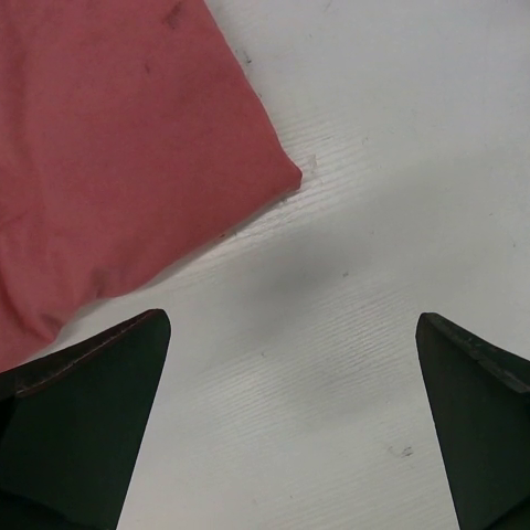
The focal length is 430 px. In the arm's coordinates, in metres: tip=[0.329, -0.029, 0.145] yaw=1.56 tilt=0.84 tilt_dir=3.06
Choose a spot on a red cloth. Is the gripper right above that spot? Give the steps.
Red cloth: at (119, 144)
Spot straight below the gripper: (286, 289)
Offset right in the image ≈ -0.086 m
Offset up in the image ≈ 0.079 m
Image right, in the arm's axes = (cos(yaw), sin(yaw)) = (cos(1.56), sin(1.56)) = (0.011, 1.000)
Image up, in the arm's axes = (-sin(yaw), cos(yaw)) = (-1.000, 0.011)
Move = offset right · image right + offset up · image up = -0.086 · (0.011, 1.000) + 0.079 · (-1.000, 0.011) = (-0.080, -0.085) m
New position = tip + move = (0.329, -0.029) + (-0.080, -0.085) = (0.249, -0.114) m
Distance to move = √((-0.080)² + (-0.085)²) = 0.117 m
Lined up (within 0.02 m)? 0.117 ≥ 0.02, so no
